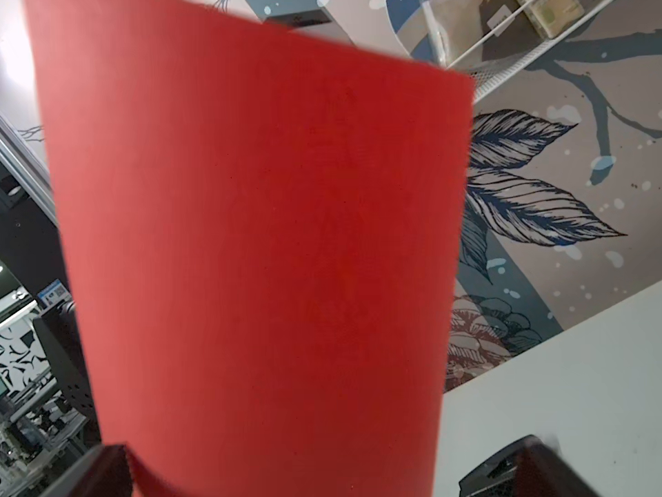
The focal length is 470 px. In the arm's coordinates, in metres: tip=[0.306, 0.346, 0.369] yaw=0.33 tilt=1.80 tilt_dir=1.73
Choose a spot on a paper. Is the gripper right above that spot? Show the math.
Paper: pixel (197, 228)
Where the gripper would land: (319, 466)
Error right in the picture ~ 0.013 m (as if seen from straight overhead; perspective puts the point's pixel left of the landing spot)
Error up in the picture ~ -0.013 m (as if seen from straight overhead; perspective puts the point's pixel above the landing spot)
Picture right, in the arm's axes = (cos(yaw), sin(yaw)) = (cos(0.33), sin(0.33)) = (0.946, 0.324)
Picture up, in the arm's axes = (-sin(yaw), cos(yaw)) = (-0.324, 0.946)
Move = error right * picture right + error up * picture up = 0.013 * (0.946, 0.324) + (-0.013) * (-0.324, 0.946) = (0.017, -0.008) m
Goal = tip + move = (0.306, 0.346) + (0.017, -0.008) = (0.323, 0.338) m
Distance to move = sqrt(0.017**2 + (-0.008)**2) = 0.019 m
Lined up (within 0.02 m)? 0.019 < 0.02, so yes
